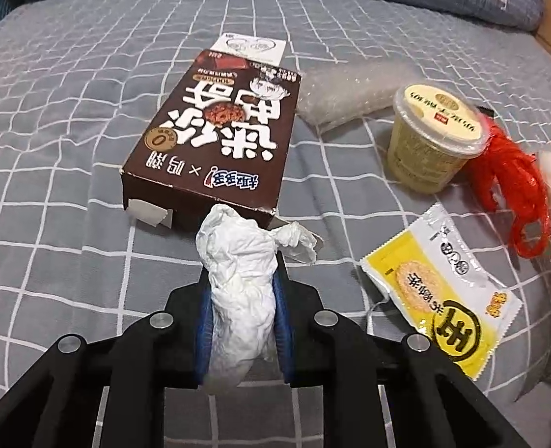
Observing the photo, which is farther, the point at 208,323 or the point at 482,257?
the point at 482,257

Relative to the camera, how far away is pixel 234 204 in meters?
0.16

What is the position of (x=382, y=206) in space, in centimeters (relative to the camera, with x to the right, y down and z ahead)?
(8.2, -1.2, 22.2)

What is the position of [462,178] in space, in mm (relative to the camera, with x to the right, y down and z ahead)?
(183, -38, 252)

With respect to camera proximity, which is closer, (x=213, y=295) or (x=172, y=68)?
(x=213, y=295)

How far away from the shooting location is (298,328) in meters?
0.08

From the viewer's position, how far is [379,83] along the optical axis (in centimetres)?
25.3

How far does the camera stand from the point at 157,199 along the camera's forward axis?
0.523ft

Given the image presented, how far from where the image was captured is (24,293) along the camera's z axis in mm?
151

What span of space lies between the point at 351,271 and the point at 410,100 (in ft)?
0.45

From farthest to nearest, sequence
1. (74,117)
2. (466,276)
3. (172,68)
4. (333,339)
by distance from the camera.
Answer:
(172,68) → (74,117) → (466,276) → (333,339)

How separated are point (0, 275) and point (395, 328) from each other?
0.28 meters

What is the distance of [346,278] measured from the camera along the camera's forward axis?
0.622ft

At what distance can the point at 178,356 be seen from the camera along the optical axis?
68mm

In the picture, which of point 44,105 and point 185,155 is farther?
point 44,105

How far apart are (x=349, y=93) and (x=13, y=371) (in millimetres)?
340

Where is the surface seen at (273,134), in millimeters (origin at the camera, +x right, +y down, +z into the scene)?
(-1, -58, 191)

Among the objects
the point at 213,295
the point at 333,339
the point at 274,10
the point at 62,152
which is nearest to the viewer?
the point at 333,339

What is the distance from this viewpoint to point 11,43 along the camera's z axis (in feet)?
1.17

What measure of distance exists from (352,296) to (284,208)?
0.260 feet

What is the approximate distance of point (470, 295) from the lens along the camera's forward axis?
0.17 m

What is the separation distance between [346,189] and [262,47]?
0.543ft

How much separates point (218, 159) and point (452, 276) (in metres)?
0.18
